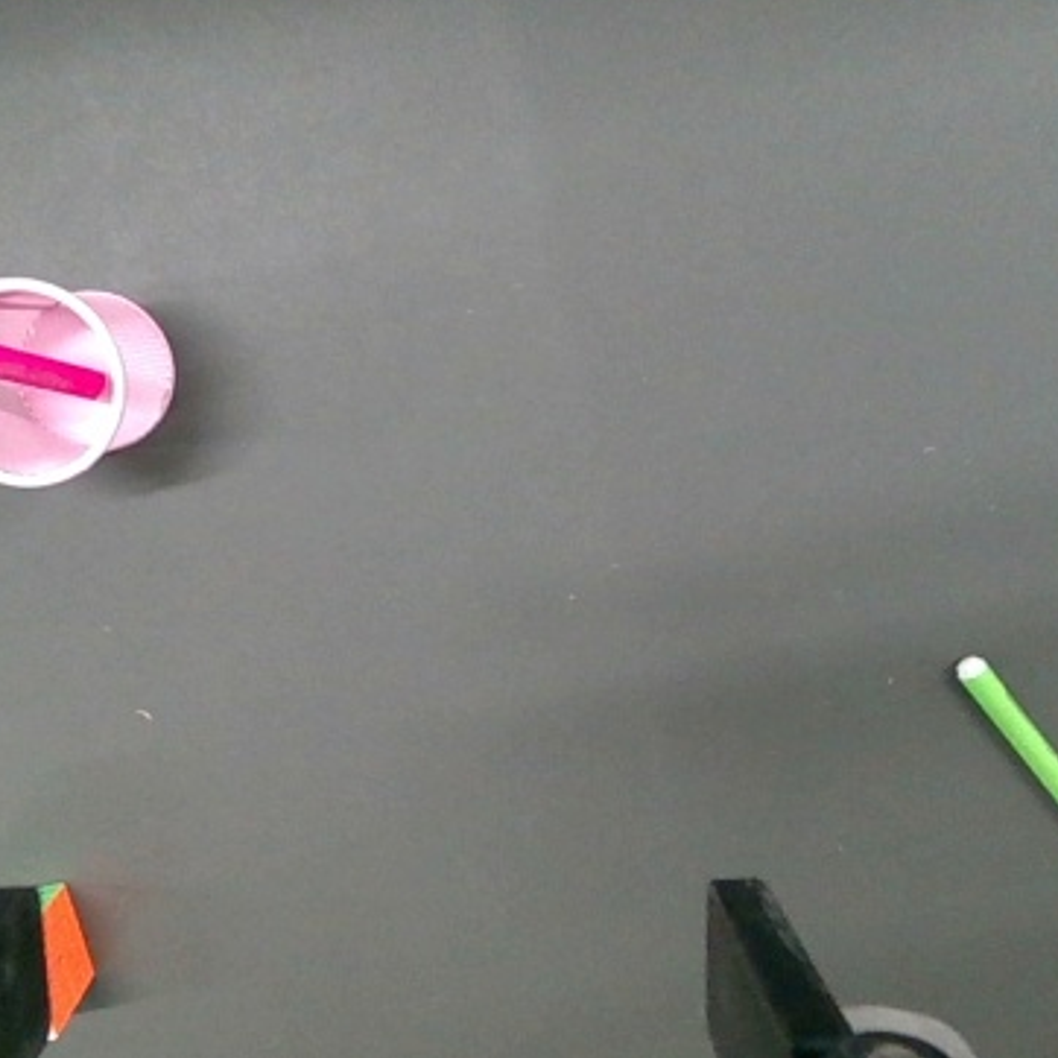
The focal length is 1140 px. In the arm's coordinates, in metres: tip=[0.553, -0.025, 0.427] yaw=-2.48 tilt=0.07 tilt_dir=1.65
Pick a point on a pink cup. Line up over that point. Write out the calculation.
Pink cup: pixel (24, 436)
Spot straight below the gripper: (467, 525)
Gap right in the picture ≈ -0.212 m
Gap up in the picture ≈ 0.052 m
Picture right, in the arm's axes = (cos(yaw), sin(yaw)) = (cos(-2.48), sin(-2.48)) = (-0.789, -0.614)
Picture up, in the arm's axes = (-sin(yaw), cos(yaw)) = (0.614, -0.789)
Move = gap right * picture right + gap up * picture up = -0.212 * (-0.789, -0.614) + 0.052 * (0.614, -0.789) = (0.199, 0.089) m
Target = tip + move = (0.553, -0.025) + (0.199, 0.089) = (0.752, 0.064) m
Distance to move = sqrt(0.199^2 + 0.089^2) = 0.218 m
Lined up before the move (within 0.02 m)? 0.218 >= 0.02, so no
